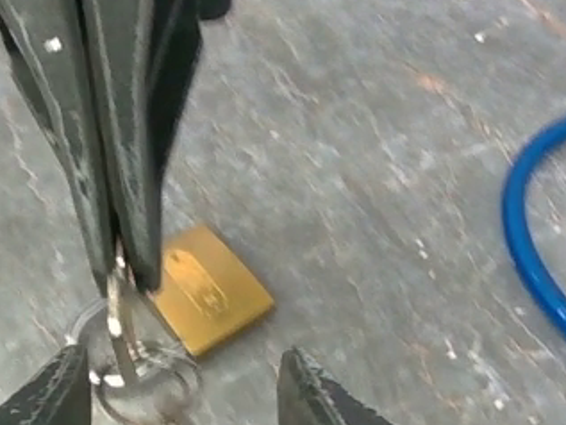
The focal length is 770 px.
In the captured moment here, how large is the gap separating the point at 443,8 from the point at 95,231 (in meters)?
0.44

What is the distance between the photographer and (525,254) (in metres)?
0.40

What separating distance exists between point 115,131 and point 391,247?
0.930 ft

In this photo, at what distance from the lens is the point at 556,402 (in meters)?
0.36

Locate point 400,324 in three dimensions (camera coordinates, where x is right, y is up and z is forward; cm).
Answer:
(5.7, -5.6, 38.9)

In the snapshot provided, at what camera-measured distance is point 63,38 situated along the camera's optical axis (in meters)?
0.15

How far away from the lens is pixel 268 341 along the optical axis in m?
0.38

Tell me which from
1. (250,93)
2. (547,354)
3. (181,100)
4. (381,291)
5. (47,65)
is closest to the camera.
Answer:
(47,65)

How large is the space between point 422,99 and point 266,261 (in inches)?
6.09

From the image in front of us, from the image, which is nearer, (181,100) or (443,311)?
(181,100)

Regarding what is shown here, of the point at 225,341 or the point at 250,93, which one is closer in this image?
the point at 225,341

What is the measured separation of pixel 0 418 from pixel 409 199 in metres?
0.36

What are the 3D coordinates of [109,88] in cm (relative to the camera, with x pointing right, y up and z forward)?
(-3.4, 2.4, 15.2)

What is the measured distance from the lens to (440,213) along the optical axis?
17.08 inches

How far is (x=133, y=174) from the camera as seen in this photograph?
0.16m

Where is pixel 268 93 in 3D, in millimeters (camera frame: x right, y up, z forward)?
(-11, 75, 501)

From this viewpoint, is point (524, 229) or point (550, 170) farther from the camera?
point (550, 170)

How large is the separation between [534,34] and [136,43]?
1.413 feet

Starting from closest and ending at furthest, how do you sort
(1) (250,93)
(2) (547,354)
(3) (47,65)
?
(3) (47,65), (2) (547,354), (1) (250,93)

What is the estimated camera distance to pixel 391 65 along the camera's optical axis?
51.4cm

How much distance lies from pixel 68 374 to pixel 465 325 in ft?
0.97

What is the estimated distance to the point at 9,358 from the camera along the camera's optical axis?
37.7cm

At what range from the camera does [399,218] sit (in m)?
0.43
